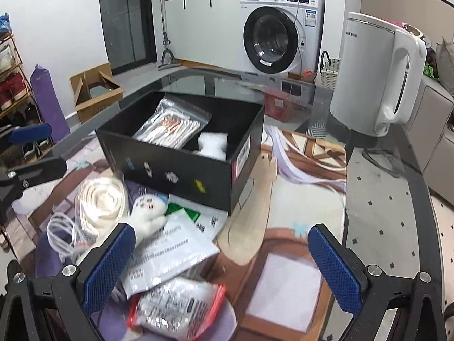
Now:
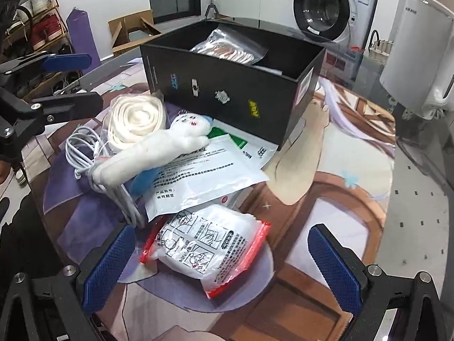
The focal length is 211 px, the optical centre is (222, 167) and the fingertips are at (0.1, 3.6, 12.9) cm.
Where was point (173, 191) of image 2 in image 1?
[142, 271]
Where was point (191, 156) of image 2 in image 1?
[153, 237]
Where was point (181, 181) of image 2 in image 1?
[147, 262]
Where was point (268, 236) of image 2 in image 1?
[227, 294]
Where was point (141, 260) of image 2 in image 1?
[129, 325]
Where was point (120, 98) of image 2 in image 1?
[85, 183]
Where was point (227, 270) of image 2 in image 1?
[195, 327]
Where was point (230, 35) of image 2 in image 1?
[176, 103]
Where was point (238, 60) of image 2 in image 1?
[184, 132]
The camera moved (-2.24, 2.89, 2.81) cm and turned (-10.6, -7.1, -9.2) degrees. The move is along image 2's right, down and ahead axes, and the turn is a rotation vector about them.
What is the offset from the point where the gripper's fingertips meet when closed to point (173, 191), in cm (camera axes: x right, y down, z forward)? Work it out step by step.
Match in image 1: (142, 271)
Lens distortion: too large to triangulate
Depth by eye ≈ 13.7 cm
Right of the camera = (x - centre x) × depth / focal length = (173 - 222) × 13.7 / 211 = -3.2 cm
Down from the camera = (y - centre y) × depth / focal length = (191 - 167) × 13.7 / 211 = 1.6 cm
From the fingertips = (right, down, depth) - fingertips = (-3.2, 1.6, 13.7) - (0.1, 3.6, 12.9) = (-3.3, -2.0, 0.8) cm
Would closing now pinch that exact spot? maybe
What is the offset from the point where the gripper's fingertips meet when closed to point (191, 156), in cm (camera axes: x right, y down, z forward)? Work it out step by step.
Match in image 1: (153, 237)
Lens distortion: too large to triangulate
Depth by eye ≈ 16.8 cm
Right of the camera = (x - centre x) × depth / focal length = (191 - 222) × 16.8 / 211 = -2.5 cm
Down from the camera = (y - centre y) × depth / focal length = (156 - 167) × 16.8 / 211 = -0.9 cm
From the fingertips = (right, down, depth) - fingertips = (-2.5, -0.9, 16.8) - (0.1, 3.6, 12.9) = (-2.6, -4.5, 3.9) cm
Would closing now pinch that exact spot? no
